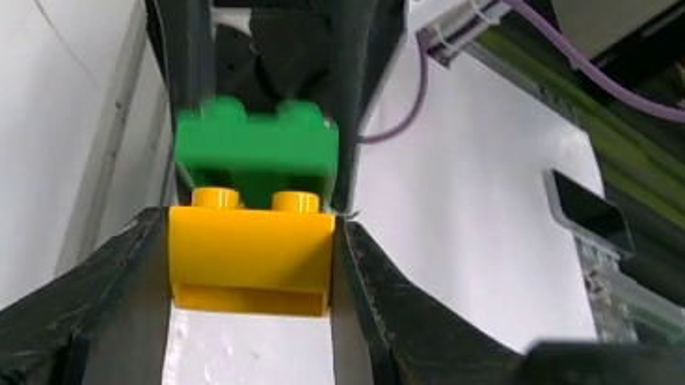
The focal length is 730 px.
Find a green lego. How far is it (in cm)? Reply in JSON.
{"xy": [261, 157], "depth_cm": 14.2}
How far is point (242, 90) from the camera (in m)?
0.552
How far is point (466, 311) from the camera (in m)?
0.665
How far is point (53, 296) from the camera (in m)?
0.098
